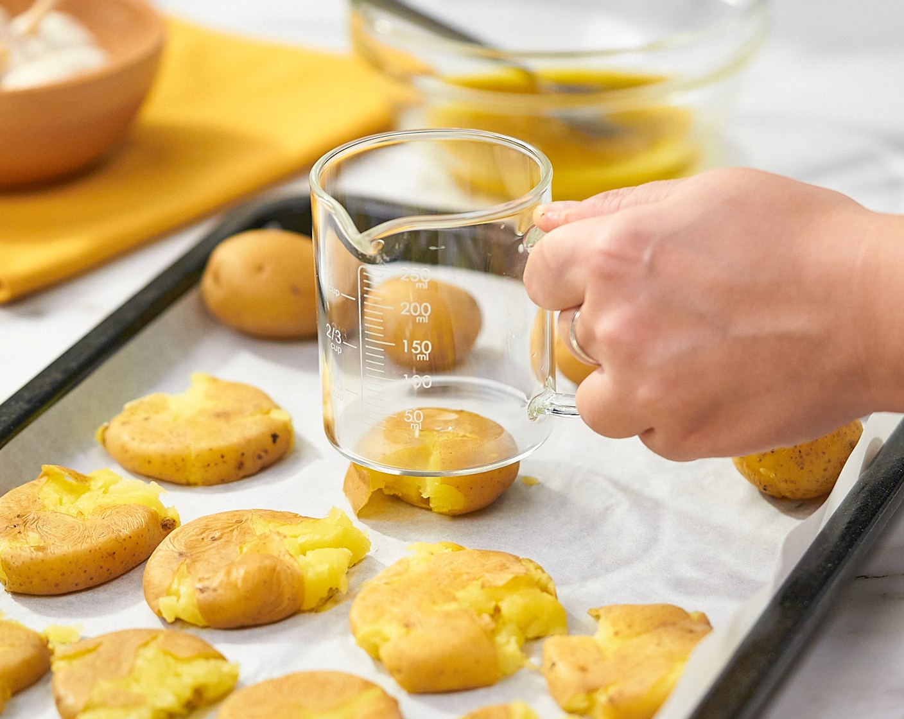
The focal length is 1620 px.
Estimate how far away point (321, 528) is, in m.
0.532
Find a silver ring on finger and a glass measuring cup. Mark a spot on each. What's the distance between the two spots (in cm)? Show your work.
Silver ring on finger: pixel (578, 345), depth ≈ 49.5 cm
Glass measuring cup: pixel (432, 300), depth ≈ 53.7 cm
Difference across the image ≈ 4.7 cm
Depth difference = 53.7 - 49.5 = 4.2 cm
Total distance = sqrt(difference across the image^2 + depth difference^2) = sqrt(4.7^2 + 4.2^2) = 6.3 cm
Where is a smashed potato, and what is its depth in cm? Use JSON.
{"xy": [250, 566], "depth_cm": 50.6}
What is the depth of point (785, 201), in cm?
46.2
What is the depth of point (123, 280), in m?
0.736
